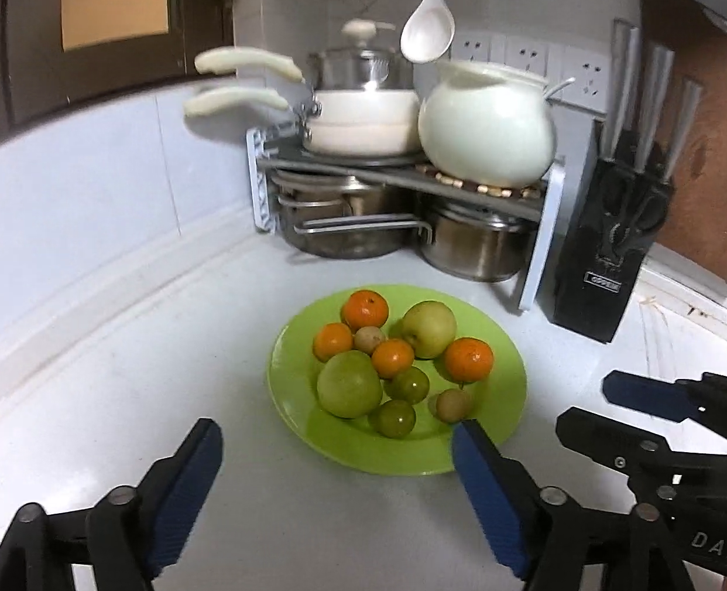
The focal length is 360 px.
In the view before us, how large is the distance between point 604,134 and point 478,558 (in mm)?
349

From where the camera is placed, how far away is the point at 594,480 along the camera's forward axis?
0.213m

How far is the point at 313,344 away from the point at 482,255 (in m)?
0.238

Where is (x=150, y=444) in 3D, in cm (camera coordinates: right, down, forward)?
(-16.8, 11.6, 23.1)

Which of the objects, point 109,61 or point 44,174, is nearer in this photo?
point 44,174

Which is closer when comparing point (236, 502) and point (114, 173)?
point (236, 502)

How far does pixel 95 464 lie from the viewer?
20.5 cm

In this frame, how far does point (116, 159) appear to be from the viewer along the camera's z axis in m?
0.322

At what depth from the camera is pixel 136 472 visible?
20.8 centimetres

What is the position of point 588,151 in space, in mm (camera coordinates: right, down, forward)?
(256, -168, 329)

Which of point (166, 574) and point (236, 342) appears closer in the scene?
point (166, 574)

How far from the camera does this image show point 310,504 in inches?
8.13

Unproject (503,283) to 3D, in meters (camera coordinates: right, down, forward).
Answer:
(0.181, -0.018, 0.445)

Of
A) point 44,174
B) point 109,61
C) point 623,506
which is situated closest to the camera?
point 623,506

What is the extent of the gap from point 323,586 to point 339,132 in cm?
43.9

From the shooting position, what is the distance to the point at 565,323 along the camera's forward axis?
36.7 centimetres

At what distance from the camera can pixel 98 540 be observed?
0.044 metres

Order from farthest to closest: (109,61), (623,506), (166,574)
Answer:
(109,61) → (623,506) → (166,574)

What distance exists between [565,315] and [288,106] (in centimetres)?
41.5

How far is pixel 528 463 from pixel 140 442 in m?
0.307

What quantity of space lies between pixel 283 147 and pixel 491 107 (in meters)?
0.299

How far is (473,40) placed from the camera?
420 mm

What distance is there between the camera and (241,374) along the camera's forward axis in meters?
0.302
